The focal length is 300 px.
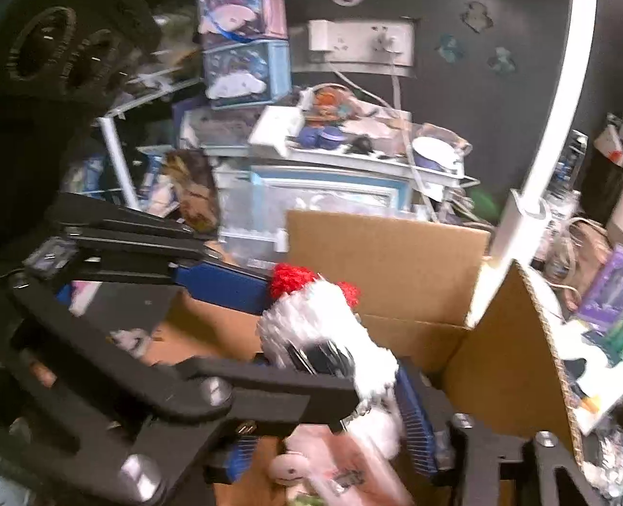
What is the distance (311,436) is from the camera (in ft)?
0.604

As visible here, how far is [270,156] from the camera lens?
339mm

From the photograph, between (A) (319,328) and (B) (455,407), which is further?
(B) (455,407)

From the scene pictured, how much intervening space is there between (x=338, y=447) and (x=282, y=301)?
0.423 ft

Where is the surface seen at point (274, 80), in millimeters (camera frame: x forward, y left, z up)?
(328, 48, 219)

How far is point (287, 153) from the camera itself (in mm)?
334

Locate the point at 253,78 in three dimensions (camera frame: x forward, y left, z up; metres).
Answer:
(0.313, 0.072, 0.213)

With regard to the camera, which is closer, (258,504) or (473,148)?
(258,504)

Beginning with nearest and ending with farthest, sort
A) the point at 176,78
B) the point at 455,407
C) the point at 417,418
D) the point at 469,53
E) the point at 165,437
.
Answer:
the point at 165,437 → the point at 417,418 → the point at 455,407 → the point at 469,53 → the point at 176,78

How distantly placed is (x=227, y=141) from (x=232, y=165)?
0.037m

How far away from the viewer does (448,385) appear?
194mm

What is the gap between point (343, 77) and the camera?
0.411m

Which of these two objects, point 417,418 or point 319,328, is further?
point 319,328

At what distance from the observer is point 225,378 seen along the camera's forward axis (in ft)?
0.200

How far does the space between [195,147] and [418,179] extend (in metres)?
0.305

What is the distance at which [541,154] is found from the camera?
239 millimetres

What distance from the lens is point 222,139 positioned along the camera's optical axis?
360 millimetres

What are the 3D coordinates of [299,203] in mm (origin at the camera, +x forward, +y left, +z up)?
(334, 14, 56)

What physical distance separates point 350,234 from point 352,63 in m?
0.369

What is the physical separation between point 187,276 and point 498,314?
0.165 m

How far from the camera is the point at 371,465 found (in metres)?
0.159

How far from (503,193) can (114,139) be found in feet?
1.906

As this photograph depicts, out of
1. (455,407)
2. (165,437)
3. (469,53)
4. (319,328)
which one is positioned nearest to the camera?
(165,437)
